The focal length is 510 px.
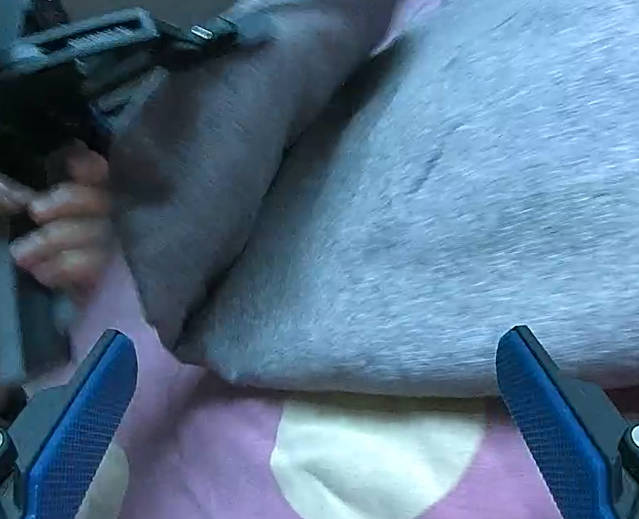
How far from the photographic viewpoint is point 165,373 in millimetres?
417

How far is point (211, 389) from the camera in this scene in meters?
0.336

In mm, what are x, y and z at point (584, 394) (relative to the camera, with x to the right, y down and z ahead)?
(51, 27, 87)

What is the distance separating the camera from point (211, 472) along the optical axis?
0.282 meters

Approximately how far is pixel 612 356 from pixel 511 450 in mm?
48

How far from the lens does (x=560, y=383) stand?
9.1 centimetres

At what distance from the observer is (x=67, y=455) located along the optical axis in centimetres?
7.9

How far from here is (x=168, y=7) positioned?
103.3cm

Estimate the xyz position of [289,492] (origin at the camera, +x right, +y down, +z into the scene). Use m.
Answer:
(-0.014, 0.111, 0.224)

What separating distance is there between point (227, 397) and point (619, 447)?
0.886 feet

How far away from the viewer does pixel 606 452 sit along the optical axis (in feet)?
0.237

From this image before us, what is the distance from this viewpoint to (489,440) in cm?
16.0

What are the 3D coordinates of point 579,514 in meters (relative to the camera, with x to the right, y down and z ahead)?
(0.043, 0.045, 0.071)

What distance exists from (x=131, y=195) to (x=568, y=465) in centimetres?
23.7

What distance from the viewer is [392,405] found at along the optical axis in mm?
206

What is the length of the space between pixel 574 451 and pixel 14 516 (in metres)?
0.092
